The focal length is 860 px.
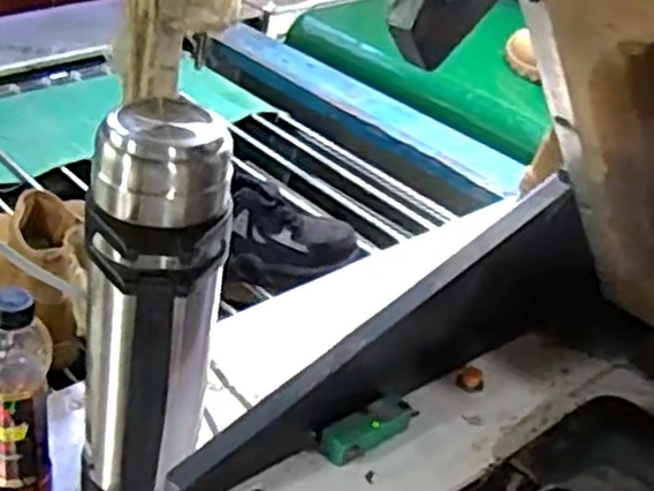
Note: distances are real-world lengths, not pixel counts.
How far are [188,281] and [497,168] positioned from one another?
0.927 metres

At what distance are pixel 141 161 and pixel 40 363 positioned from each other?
0.738 feet

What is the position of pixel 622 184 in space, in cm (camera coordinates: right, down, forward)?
(19.4, -3.9, 64.5)

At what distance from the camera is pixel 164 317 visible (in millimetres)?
612

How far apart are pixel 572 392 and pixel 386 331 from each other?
223 mm

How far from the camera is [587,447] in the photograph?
723 mm

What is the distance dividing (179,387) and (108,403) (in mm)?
65

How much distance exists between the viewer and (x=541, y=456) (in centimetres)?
72.0

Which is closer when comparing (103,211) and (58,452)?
(103,211)

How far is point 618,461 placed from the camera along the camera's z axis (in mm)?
720

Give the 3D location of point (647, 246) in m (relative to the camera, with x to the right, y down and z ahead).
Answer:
(0.232, 0.003, 0.709)

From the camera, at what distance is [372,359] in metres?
0.714

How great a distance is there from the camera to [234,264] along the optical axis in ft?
3.684

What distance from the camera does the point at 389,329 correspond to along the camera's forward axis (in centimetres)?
70.7

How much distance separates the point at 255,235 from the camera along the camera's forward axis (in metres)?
1.133

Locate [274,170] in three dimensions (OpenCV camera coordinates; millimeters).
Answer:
(-107, -140, 1651)

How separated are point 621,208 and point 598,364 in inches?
9.48

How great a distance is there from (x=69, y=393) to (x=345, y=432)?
32.7 cm

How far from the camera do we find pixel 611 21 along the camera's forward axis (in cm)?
48.7
